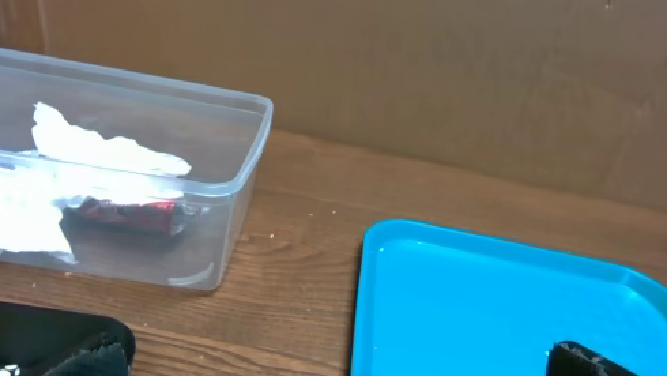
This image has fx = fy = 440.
closer one (the point at column 297, row 195, the point at column 441, row 104) - The point at column 297, row 195
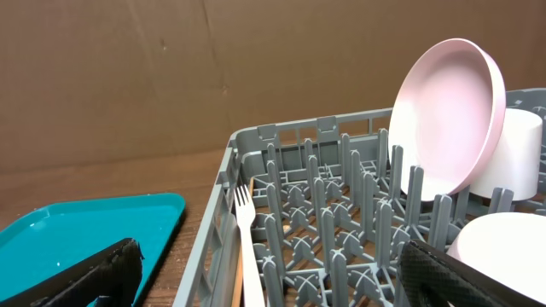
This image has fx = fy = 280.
closer one (the point at column 472, row 150, the point at column 36, row 32) - The point at column 472, row 150
